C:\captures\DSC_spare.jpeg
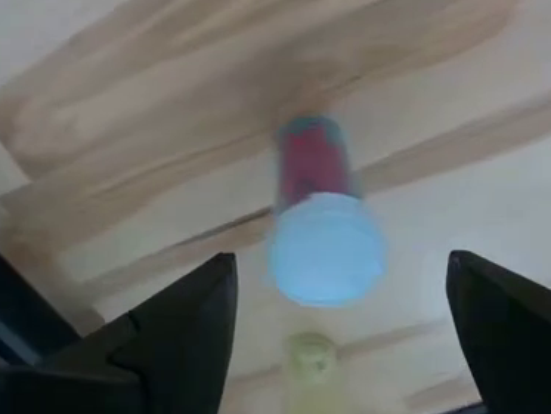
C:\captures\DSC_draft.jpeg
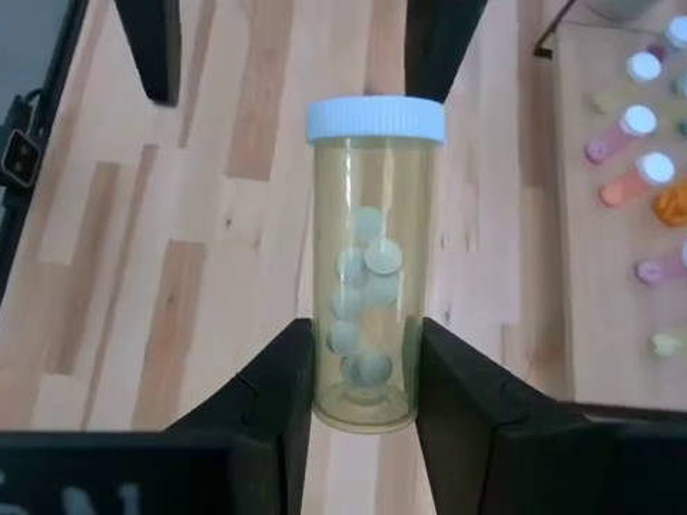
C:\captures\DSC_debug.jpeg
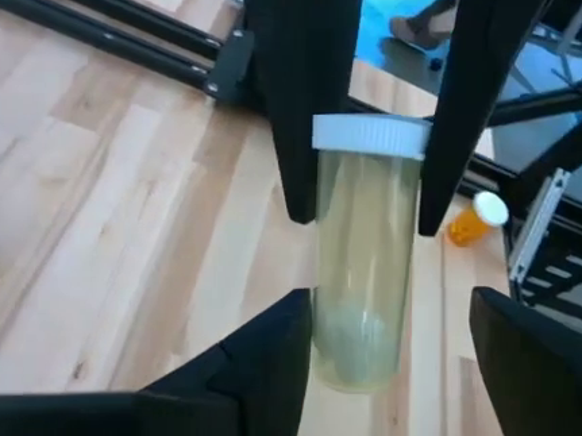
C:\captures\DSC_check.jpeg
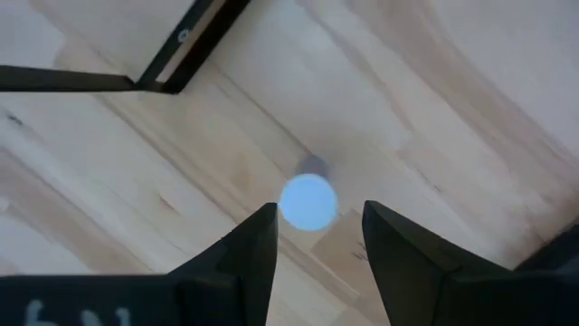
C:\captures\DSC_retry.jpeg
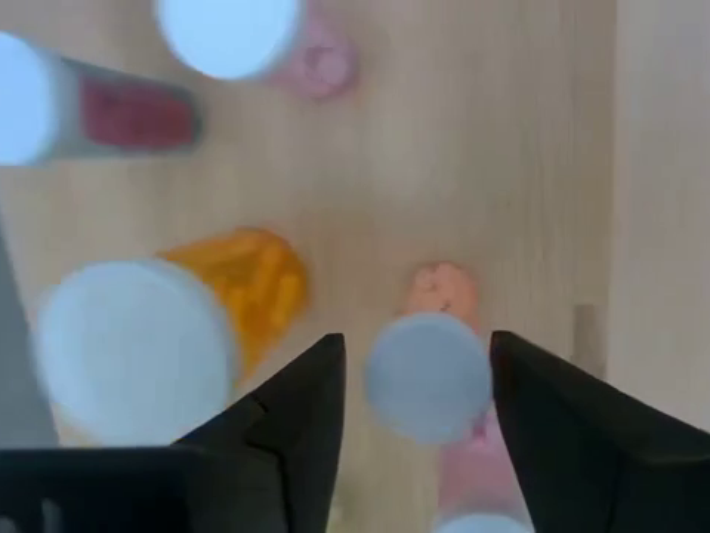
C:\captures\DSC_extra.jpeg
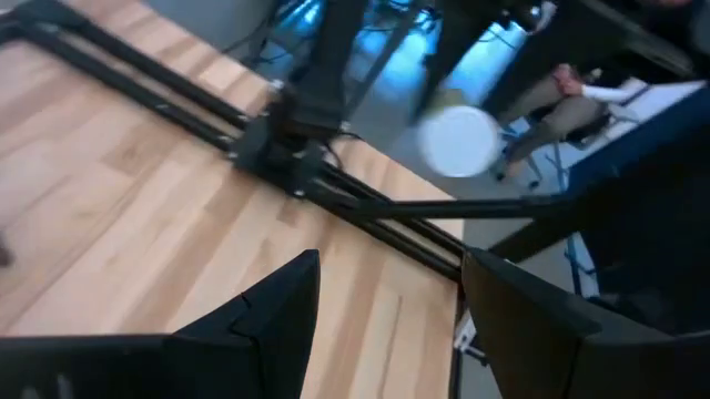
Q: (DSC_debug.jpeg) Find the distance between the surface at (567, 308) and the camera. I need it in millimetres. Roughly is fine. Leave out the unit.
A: 1637
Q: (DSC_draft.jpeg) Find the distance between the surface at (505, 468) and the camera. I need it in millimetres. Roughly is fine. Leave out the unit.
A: 62
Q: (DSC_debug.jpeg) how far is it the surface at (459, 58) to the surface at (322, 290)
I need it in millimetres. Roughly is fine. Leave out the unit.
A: 58
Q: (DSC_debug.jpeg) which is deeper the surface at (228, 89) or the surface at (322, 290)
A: surface at (228, 89)
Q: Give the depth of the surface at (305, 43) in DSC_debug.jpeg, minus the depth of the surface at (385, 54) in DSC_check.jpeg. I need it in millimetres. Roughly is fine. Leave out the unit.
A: -89
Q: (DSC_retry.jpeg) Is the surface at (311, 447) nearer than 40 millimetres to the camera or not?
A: no
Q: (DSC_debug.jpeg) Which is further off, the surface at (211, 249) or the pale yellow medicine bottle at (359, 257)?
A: surface at (211, 249)
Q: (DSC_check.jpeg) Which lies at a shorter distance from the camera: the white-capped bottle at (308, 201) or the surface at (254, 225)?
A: surface at (254, 225)
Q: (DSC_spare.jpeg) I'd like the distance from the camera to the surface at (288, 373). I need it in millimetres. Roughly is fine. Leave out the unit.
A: 209
